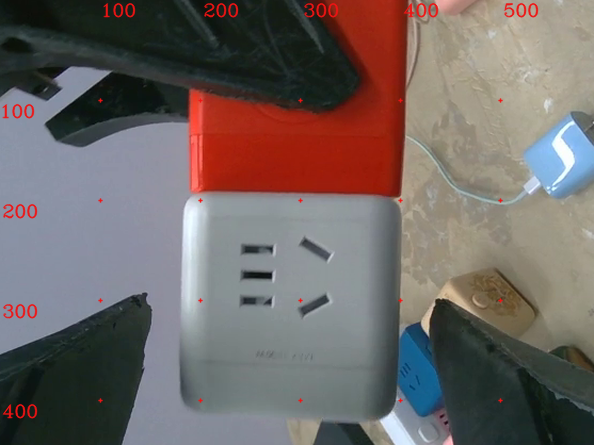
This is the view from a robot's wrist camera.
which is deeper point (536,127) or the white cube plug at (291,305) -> Point (536,127).
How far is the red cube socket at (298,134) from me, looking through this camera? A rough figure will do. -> Approximately 12 cm.
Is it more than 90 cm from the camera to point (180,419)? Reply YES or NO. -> NO.
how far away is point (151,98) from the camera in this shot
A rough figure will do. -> Approximately 19 cm.
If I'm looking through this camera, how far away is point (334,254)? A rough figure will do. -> Approximately 11 cm.
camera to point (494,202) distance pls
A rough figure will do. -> Approximately 37 cm.
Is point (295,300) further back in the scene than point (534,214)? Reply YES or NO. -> NO.
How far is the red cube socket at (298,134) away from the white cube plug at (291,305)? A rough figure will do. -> Approximately 4 cm.
